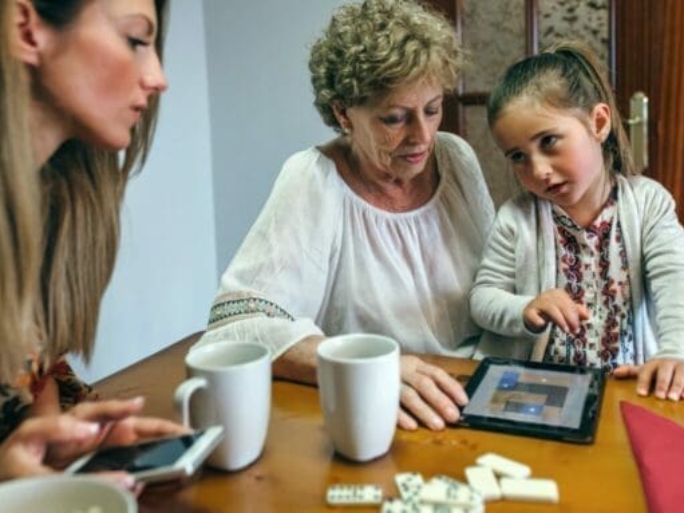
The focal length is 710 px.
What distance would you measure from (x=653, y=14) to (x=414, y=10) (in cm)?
121

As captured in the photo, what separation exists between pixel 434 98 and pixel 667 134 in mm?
1276

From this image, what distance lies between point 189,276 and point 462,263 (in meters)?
1.81

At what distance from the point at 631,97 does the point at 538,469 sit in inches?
72.9

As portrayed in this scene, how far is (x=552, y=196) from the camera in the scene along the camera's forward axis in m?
1.35

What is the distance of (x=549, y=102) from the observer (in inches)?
51.9

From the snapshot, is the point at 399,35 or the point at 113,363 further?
the point at 113,363

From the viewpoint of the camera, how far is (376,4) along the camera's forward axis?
137cm

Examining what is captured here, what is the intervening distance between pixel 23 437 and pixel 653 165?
2.11m

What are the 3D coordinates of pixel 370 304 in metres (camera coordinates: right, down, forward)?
(0.05, 0.09, 1.36)

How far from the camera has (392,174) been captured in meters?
1.41

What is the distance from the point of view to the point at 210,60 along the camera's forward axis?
3.05 meters

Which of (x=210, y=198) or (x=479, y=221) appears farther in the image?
(x=210, y=198)

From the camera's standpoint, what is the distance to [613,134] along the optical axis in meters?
1.41

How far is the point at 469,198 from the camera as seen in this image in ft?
4.89

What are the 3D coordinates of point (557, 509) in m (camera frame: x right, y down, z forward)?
(0.21, 0.24, 0.68)

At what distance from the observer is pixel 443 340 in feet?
4.47

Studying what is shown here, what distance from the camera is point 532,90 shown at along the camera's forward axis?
1331 mm

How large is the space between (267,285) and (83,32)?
58 cm

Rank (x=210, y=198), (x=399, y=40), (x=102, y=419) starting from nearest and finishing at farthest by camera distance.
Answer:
(x=102, y=419)
(x=399, y=40)
(x=210, y=198)

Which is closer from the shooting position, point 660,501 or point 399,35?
point 660,501

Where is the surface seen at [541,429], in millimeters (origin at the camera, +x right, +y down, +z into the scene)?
(236, 205, 839)

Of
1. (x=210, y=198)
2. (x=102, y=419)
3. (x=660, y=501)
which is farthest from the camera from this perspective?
(x=210, y=198)
